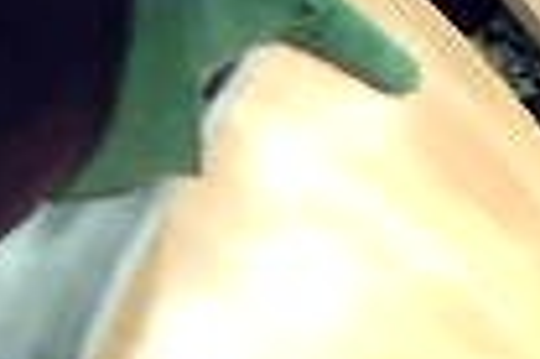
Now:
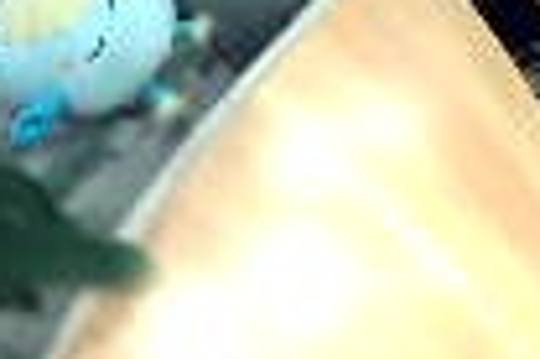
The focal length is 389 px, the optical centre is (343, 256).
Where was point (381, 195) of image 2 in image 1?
[362, 191]
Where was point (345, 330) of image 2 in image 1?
[345, 323]
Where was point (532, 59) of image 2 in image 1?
[491, 40]
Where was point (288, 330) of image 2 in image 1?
[291, 330]
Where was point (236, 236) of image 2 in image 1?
[231, 249]
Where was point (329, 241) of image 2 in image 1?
[319, 242]
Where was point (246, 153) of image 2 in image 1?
[230, 170]
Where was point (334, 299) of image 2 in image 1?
[331, 295]
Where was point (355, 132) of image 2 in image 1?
[330, 136]
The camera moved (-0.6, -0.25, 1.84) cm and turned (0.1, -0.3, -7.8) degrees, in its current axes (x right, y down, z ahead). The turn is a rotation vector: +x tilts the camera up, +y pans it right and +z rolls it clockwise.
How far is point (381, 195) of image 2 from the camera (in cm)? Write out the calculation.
Same point in image 1: (362, 191)
Lens distortion: small
With the camera's turn undone = (362, 191) rotated by (-0.1, 0.3, 7.8) degrees = (373, 195)
Parallax in x = 373 - 381 = -8 px, too small to triangulate
Estimated depth ~ 35.7 cm
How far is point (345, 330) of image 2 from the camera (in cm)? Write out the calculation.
Same point in image 1: (345, 323)
Lens distortion: small
With the camera's turn undone = (345, 323) rotated by (-0.1, 0.3, 7.8) degrees = (338, 323)
Parallax in x = 338 - 345 = -7 px, too small to triangulate
Estimated depth ~ 35.0 cm
